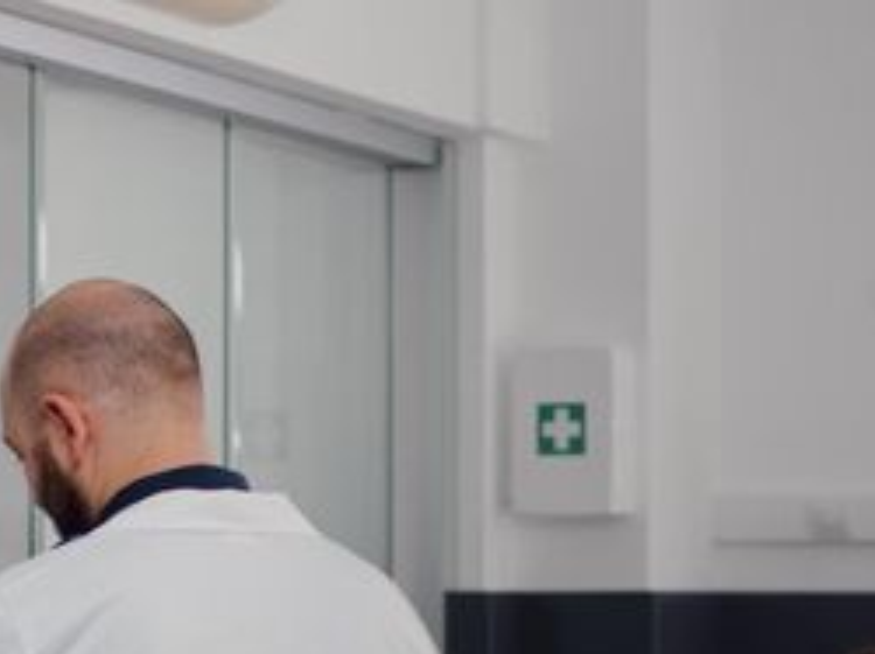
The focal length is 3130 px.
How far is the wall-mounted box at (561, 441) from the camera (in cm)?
674.2
